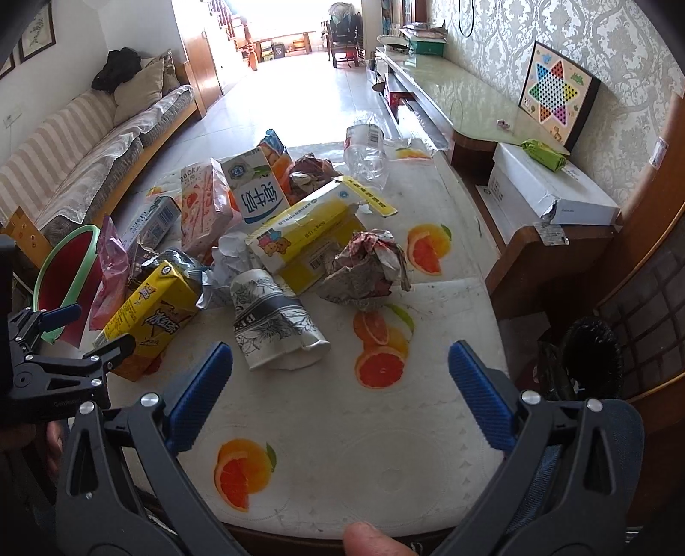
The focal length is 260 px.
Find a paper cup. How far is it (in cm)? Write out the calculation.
Location: (277, 335)
Opposite edges: (235, 277), (298, 368)
Span in pixels = √((298 - 235)² + (368 - 277)²) = 111 px
Actual span ≈ 9.4 cm
Distance = focal length × actual span / span in pixels = 260 × 9.4 / 111 = 22.0 cm
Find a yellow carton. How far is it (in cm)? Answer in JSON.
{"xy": [160, 307], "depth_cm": 20.7}
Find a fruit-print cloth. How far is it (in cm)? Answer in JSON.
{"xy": [403, 458], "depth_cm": 16.3}
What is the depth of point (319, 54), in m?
3.164
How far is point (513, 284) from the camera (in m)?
0.485
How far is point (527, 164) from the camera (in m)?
0.435
